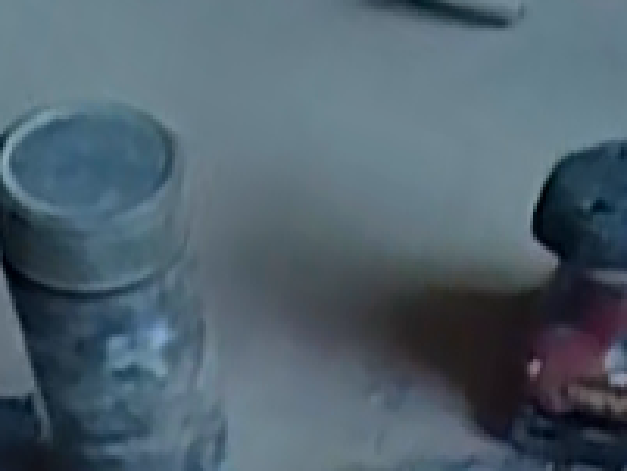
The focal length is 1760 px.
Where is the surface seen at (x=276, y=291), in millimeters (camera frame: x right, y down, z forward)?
(-18, 28, 876)

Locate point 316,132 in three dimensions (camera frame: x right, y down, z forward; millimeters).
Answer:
(2, -58, 995)

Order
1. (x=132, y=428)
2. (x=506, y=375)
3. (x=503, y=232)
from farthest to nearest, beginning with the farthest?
(x=503, y=232) > (x=506, y=375) > (x=132, y=428)

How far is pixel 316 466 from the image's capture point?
77.8 centimetres

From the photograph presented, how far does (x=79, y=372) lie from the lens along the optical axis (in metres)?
0.647

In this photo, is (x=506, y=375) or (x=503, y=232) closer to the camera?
(x=506, y=375)

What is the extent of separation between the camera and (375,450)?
779mm

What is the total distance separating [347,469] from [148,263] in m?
0.202

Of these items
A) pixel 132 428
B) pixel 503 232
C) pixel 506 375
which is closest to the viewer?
pixel 132 428

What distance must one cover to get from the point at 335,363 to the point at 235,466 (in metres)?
0.083

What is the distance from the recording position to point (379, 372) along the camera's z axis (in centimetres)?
82.5

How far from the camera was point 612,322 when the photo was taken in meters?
0.718

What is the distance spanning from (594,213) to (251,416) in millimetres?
195

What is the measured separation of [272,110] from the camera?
40.72 inches

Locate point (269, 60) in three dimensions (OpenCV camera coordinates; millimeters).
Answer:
(-25, -102, 1032)

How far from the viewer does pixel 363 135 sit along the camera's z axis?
0.967 meters

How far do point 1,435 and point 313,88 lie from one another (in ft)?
0.989

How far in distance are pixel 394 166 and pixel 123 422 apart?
33.5cm

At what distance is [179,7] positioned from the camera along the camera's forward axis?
3.477 feet

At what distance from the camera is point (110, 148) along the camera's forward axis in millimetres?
627

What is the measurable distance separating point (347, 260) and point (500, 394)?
15.8 cm

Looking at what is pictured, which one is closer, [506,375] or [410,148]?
[506,375]
